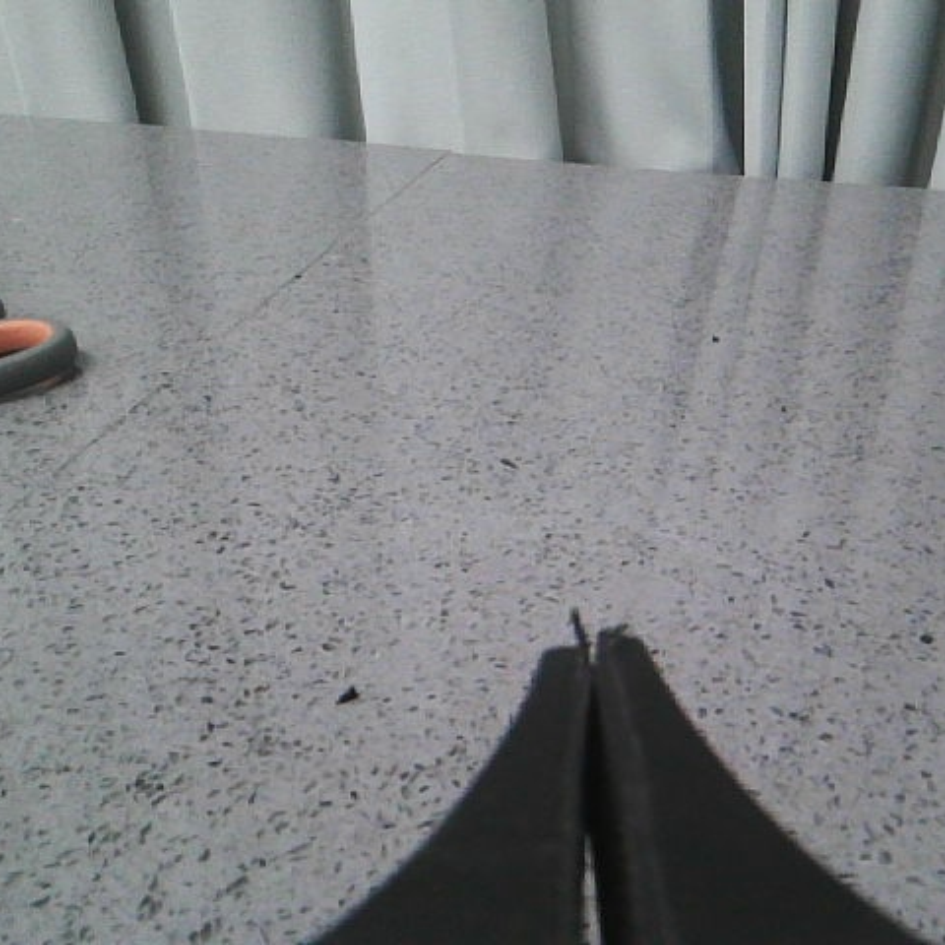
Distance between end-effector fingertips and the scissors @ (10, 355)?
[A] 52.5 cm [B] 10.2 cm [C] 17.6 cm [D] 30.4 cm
D
